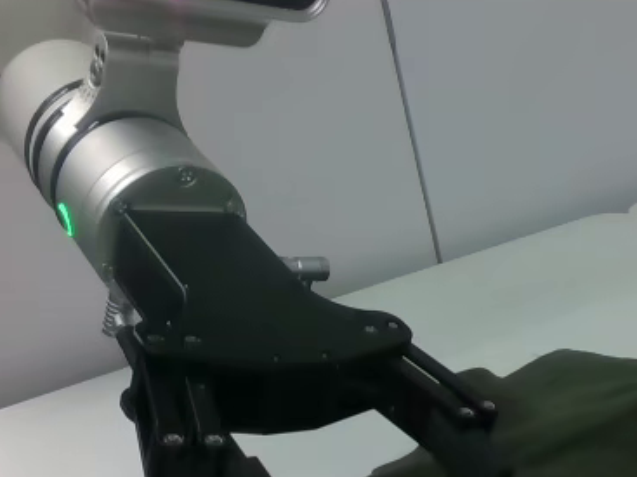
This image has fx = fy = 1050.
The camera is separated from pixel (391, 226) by 0.89 m.
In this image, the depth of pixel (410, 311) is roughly 0.79 m.
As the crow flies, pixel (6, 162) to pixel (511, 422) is 0.44 m.
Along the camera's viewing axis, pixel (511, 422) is 0.57 m out.
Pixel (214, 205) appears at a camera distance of 0.38 m.
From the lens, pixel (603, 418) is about 0.53 m away.
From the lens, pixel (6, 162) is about 0.81 m away.
